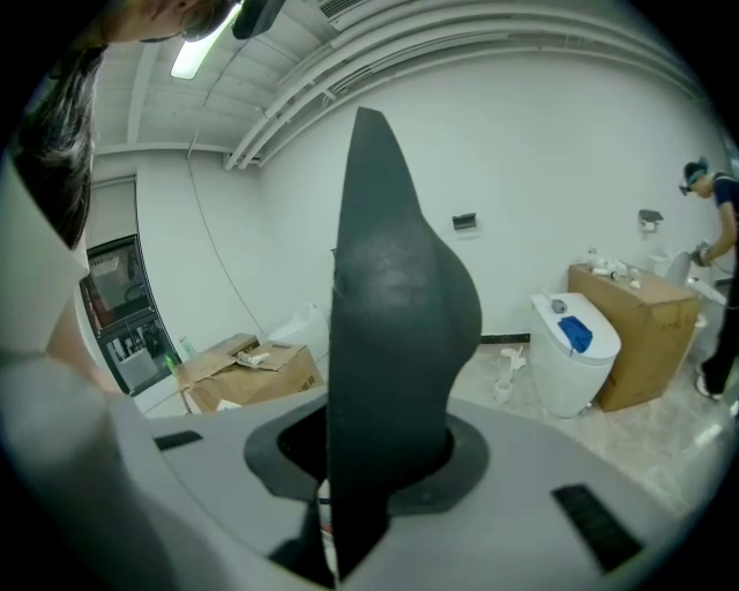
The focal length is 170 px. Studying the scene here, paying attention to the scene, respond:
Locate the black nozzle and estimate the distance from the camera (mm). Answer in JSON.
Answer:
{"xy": [393, 313], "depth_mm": 63}

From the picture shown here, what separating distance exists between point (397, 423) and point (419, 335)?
1.49 inches

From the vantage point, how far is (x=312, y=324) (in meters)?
1.718

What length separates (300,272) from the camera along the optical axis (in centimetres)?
202.7

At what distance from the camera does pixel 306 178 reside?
1564mm

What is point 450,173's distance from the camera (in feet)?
3.506

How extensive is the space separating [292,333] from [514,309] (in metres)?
1.971

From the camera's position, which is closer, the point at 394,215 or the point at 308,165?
the point at 394,215

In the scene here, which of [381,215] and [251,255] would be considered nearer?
[381,215]

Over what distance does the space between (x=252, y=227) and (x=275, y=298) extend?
3.066ft

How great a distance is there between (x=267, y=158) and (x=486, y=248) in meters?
2.597

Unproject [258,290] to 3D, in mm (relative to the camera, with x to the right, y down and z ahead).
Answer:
(-1362, -95, 1883)

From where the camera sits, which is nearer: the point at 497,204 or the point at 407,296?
the point at 407,296

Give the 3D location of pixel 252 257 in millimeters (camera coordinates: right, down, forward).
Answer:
(-1428, -482, 1830)

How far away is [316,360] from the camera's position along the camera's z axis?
1.760 m

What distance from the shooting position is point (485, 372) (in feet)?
3.575

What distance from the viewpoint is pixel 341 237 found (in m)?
0.062

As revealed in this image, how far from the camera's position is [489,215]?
3.478 feet
